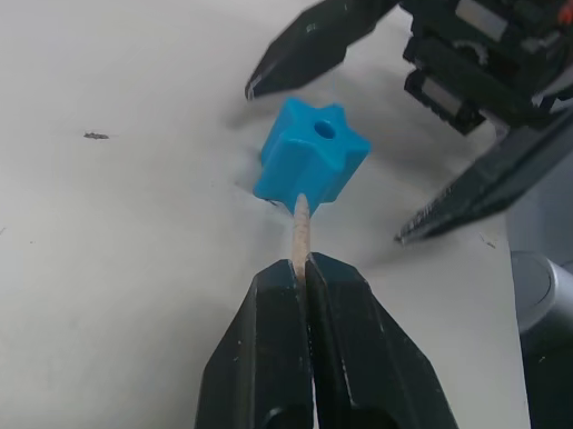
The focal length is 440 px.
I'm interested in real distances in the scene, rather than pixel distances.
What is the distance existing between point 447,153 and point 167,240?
143 mm

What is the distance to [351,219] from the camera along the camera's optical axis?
0.169m

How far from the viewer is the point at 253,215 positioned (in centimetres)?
15.2

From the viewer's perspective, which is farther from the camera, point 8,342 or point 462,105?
point 462,105

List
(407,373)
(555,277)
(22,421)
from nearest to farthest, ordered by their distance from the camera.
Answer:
(407,373) < (22,421) < (555,277)

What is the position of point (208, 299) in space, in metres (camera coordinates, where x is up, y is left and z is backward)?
(-0.024, 0.023, -0.126)

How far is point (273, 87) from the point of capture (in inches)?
6.60

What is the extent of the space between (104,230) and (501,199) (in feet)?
0.393

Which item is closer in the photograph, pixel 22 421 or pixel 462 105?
pixel 22 421

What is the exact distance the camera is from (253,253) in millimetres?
143

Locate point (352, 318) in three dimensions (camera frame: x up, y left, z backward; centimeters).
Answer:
(-1.6, -1.0, -7.0)

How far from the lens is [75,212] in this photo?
0.127 meters

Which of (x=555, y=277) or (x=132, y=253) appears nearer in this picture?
(x=132, y=253)

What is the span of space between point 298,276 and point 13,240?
78 mm

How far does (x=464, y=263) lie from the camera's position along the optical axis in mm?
178

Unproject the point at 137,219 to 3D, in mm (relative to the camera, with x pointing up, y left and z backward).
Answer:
(-1, 46, -133)

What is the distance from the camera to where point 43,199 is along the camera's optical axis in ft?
0.411

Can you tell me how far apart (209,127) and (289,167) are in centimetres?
4.2

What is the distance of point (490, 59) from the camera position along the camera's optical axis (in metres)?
0.166

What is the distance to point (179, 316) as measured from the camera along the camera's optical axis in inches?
4.72

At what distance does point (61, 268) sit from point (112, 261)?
1.3 centimetres

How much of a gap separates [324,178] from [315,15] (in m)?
0.069

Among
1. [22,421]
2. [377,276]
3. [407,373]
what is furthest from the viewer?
[377,276]
